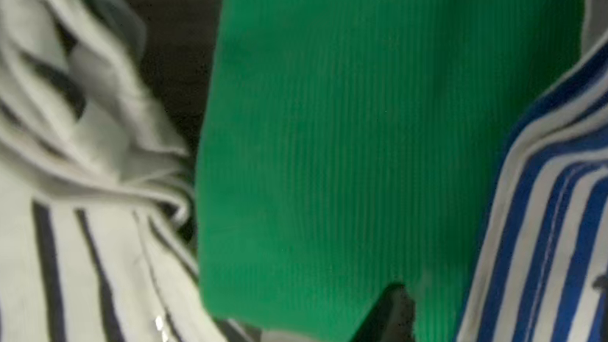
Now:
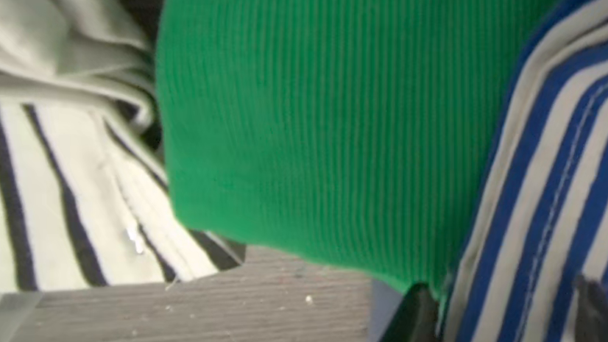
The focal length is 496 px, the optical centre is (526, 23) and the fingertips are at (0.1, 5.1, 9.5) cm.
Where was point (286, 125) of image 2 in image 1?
[304, 217]
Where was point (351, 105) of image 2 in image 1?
[359, 197]
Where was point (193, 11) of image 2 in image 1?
[229, 122]
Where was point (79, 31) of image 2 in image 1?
[137, 144]
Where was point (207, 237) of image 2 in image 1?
[229, 325]
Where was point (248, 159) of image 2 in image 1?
[269, 249]
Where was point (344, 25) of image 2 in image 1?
[355, 130]
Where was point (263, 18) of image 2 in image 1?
[287, 126]
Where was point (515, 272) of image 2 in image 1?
[511, 339]
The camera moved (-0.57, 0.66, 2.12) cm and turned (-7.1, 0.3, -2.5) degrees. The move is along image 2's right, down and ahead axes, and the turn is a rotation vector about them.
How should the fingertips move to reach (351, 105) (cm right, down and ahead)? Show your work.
Match in image 1: (359, 197)
Lens distortion: small, but non-square pixels can throw off triangulation
Estimated depth ≈ 9.9 cm
Right of the camera = (x - centre x) * depth / focal length = (351 - 526) * 9.9 / 496 = -3.5 cm
Down from the camera = (y - centre y) * depth / focal length = (105 - 23) * 9.9 / 496 = 1.6 cm
Offset = (right, down, depth) - fingertips = (-3.5, 1.6, 9.9) - (0.1, 5.1, 9.5) = (-3.6, -3.5, 0.4) cm
Between the fingers? no
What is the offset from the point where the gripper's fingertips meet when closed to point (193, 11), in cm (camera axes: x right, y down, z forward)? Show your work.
Match in image 1: (229, 122)
Lens distortion: small, but non-square pixels can throw off triangulation
Estimated depth ≈ 9.8 cm
Right of the camera = (x - centre x) * depth / focal length = (193 - 526) * 9.8 / 496 = -6.6 cm
Down from the camera = (y - centre y) * depth / focal length = (11 - 23) * 9.8 / 496 = -0.2 cm
Offset = (right, down, depth) - fingertips = (-6.6, -0.2, 9.8) - (0.1, 5.1, 9.5) = (-6.7, -5.3, 0.3) cm
Between the fingers? no
